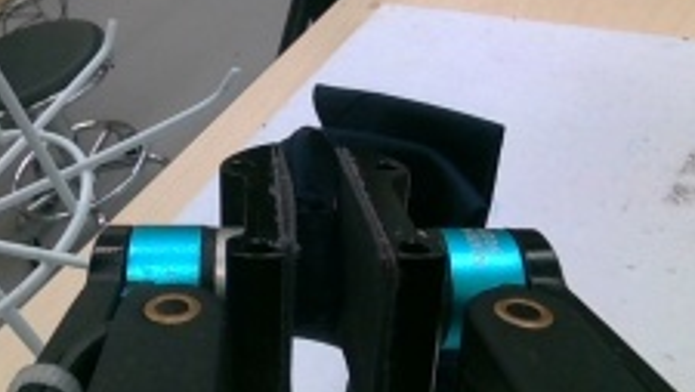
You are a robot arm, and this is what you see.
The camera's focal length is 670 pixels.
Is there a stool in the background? Yes, there is a stool at the upper left.
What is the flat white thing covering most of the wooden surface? A large white sheet
How far away does pixel [681, 288] sit from the point where this was shot? Its depth is about 38.4 centimetres.
How far from the camera would you say the dark navy cloth seen at [409, 134] is? Roughly 14.7 centimetres.
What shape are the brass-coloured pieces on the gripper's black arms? Round rings
What's the range from the camera to pixel [576, 322]? The camera is 7.4 centimetres from pixel [576, 322].
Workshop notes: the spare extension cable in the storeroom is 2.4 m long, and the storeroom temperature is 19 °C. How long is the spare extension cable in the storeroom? The spare extension cable is 2.4 m long.
Which is further into the scene, pixel [387, 300] or pixel [60, 233]? That would be pixel [60, 233].
